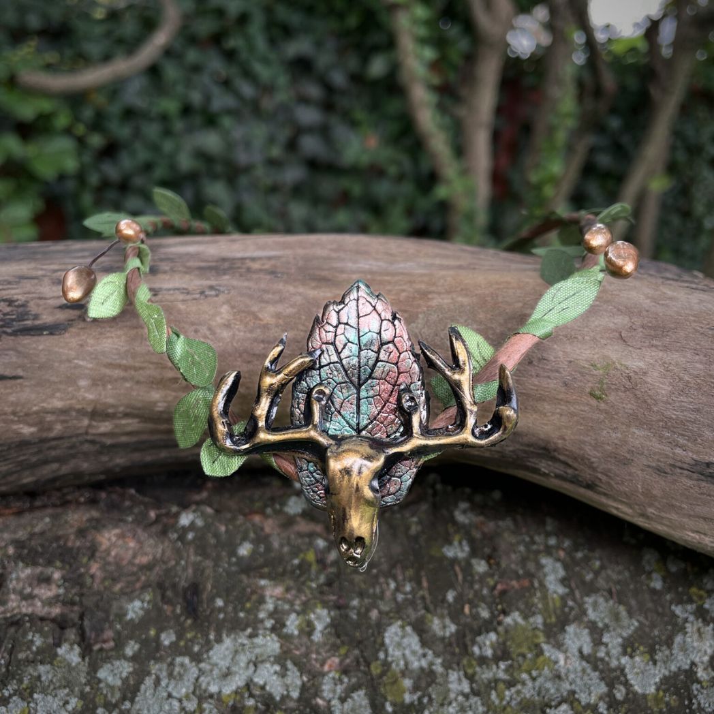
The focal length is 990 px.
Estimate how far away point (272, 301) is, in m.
0.344
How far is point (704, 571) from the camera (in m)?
0.345
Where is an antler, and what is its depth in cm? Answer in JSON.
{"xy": [463, 407], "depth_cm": 28.9}
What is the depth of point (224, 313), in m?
0.340
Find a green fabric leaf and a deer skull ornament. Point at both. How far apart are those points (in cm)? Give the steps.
Green fabric leaf: pixel (564, 302), depth ≈ 30.7 cm
Deer skull ornament: pixel (360, 413), depth ≈ 30.1 cm
Gap across the image ≈ 7.2 cm
Depth gap = 30.7 - 30.1 = 0.6 cm
Straight-line distance = √(gap across the image² + depth gap²) = √(7.2² + 0.6²) = 7.2 cm
